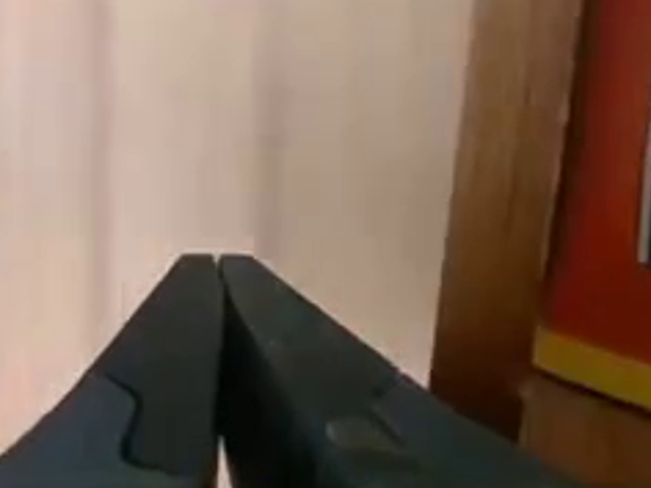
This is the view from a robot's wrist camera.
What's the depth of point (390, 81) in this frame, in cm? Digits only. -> 12.5
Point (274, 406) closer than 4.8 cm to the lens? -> no
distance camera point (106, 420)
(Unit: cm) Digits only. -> 6.5
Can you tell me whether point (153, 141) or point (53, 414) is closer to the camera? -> point (53, 414)
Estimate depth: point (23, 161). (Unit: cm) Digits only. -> 14.2
